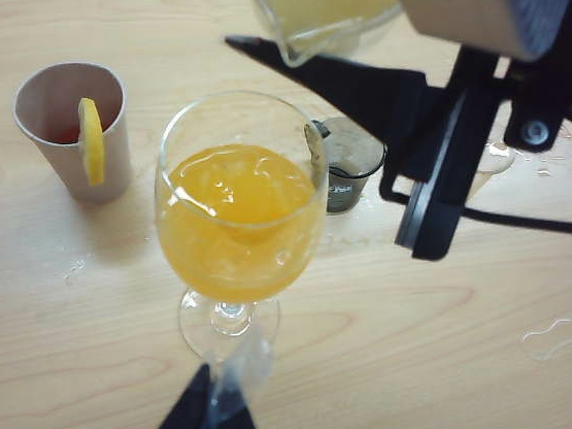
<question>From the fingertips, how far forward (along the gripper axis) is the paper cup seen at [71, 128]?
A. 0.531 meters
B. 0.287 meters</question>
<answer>B.</answer>
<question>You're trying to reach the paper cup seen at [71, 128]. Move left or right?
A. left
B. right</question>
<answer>A.</answer>
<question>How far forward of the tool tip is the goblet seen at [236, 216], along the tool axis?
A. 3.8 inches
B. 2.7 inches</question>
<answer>A.</answer>
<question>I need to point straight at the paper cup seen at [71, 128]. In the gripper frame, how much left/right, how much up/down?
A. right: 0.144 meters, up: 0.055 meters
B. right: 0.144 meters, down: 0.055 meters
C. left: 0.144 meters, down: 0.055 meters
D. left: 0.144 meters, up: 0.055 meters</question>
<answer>C.</answer>
